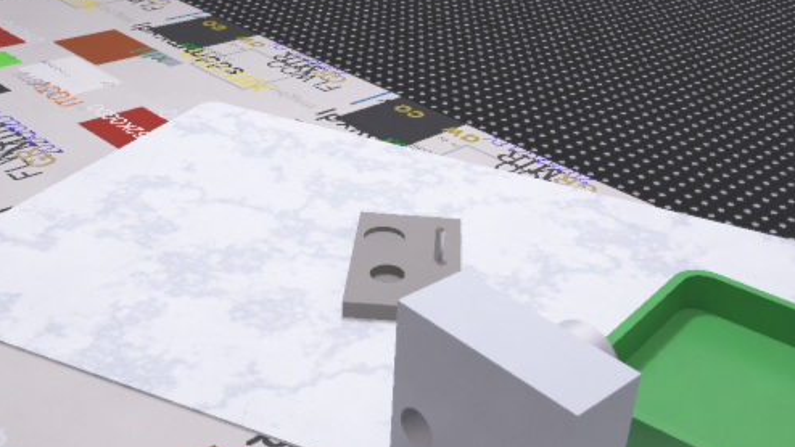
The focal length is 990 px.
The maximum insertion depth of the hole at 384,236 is 0.4 centimeters.
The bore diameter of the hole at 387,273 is 2.4 centimeters.
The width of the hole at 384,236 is 2.9 centimeters.
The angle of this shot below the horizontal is 29°.
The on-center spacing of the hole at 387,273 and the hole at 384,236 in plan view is 5.0 centimeters.
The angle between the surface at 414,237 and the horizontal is 0°.
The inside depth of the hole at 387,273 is 0.8 centimeters.
